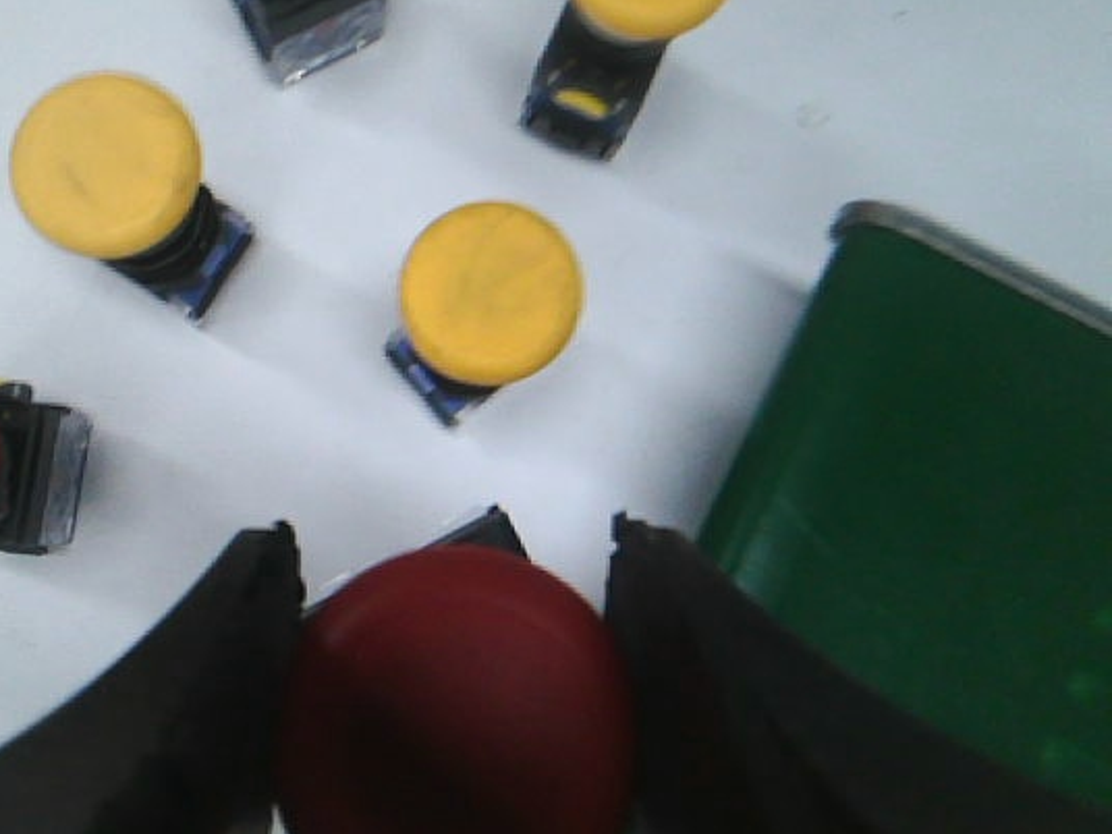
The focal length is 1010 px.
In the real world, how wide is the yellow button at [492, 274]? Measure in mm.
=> 37 mm.
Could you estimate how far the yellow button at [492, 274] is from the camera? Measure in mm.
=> 208 mm.
